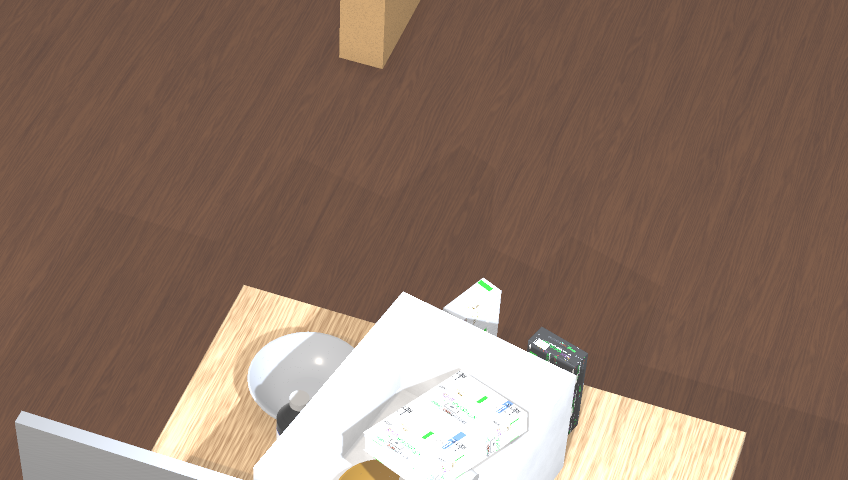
how far away is the spot at pixel column 299, row 444 from the camera in this shot
About 3.21 m

how far between the book at column 445, row 430 and the spot at pixel column 764, row 142
About 2.02 m

What depth would a depth sensor at the camera report for the book at column 445, row 430?
About 3.22 m

distance from camera to the spot at pixel column 297, row 261?
About 4.71 m

